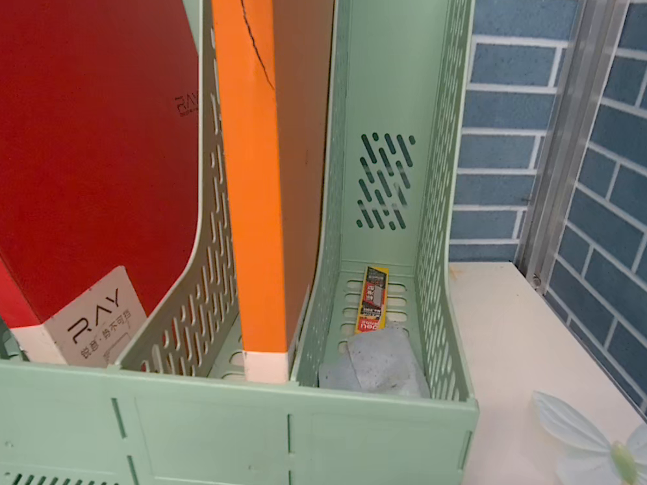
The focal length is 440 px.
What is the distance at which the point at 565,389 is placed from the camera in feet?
1.051

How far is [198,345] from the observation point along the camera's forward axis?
0.988ft

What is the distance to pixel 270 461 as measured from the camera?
210 mm

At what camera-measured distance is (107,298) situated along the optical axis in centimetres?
24.9

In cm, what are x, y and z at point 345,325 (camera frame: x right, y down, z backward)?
(2.1, 6.8, -37.4)

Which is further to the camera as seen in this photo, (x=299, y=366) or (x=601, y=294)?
(x=601, y=294)

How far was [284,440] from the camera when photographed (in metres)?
0.203

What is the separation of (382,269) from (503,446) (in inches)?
8.21

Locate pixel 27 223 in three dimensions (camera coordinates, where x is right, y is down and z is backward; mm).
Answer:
(-137, -7, -213)

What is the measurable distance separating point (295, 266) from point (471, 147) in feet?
1.155

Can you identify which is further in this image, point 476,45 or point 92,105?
point 476,45

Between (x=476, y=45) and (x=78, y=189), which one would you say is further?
(x=476, y=45)

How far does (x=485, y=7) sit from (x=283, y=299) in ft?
1.244

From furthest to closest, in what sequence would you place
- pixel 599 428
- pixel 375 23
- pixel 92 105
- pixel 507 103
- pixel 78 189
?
pixel 507 103, pixel 375 23, pixel 599 428, pixel 92 105, pixel 78 189

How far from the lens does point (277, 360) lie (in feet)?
0.656

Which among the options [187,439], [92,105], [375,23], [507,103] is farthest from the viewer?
[507,103]

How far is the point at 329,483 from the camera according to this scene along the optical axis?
213 millimetres

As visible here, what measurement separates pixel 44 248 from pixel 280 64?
0.481 feet

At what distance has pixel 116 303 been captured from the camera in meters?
0.254

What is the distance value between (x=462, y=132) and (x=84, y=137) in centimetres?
37.0

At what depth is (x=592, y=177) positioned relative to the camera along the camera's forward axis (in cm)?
44.6

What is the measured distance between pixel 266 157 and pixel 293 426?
11.5 cm

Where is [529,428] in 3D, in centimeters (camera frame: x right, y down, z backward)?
(14.3, 12.0, -28.8)
